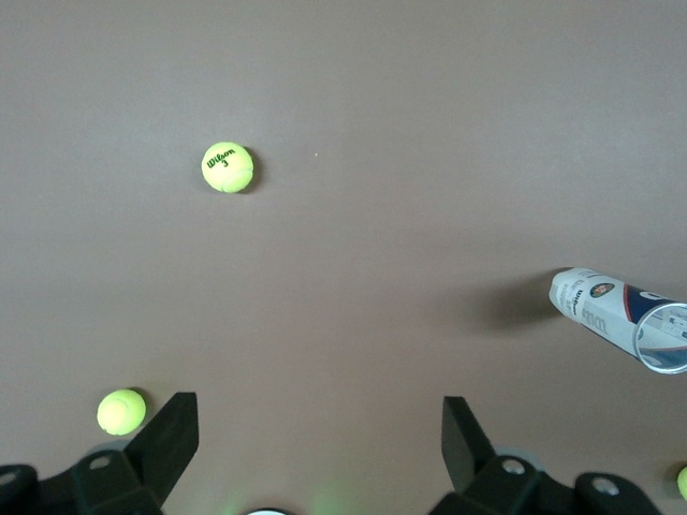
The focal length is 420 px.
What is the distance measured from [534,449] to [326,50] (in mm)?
694

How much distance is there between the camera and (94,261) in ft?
2.111

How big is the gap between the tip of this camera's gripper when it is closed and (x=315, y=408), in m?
0.541

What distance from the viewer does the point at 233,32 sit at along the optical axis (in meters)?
0.578

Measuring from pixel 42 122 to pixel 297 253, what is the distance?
423 mm

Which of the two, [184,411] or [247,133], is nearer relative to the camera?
[184,411]

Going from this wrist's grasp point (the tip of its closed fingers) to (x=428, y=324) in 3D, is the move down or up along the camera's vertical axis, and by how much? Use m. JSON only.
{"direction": "down", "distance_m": 0.034}

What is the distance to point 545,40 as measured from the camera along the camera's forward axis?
56.7 centimetres

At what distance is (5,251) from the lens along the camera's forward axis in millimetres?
645

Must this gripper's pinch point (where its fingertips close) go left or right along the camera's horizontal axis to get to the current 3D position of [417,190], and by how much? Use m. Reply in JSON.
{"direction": "right", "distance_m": 0.113}

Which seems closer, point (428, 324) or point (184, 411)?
point (184, 411)

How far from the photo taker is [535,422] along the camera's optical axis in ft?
2.187

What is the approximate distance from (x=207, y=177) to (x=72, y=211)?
243mm

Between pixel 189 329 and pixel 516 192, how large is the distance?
54.2cm

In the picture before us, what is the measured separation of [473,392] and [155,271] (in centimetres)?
53.6

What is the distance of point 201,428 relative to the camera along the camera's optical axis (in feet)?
2.259

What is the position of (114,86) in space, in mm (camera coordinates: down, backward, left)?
(-254, -596, 336)

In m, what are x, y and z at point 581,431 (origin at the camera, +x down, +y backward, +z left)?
(0.275, -0.667, -0.379)

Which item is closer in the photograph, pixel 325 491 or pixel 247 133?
pixel 247 133

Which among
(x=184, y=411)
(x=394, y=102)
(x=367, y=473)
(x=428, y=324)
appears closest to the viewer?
(x=184, y=411)

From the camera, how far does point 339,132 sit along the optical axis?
0.597m

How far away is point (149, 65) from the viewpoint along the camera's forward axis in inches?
23.21

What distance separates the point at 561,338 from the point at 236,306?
0.508 metres

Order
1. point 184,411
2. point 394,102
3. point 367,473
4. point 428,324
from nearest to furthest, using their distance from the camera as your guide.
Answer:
point 184,411 < point 394,102 < point 428,324 < point 367,473

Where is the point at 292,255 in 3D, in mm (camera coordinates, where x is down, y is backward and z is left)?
(-9, -631, 82)

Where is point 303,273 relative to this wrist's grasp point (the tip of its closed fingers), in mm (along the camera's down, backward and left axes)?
(-46, -471, 56)

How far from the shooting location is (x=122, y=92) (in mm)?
597
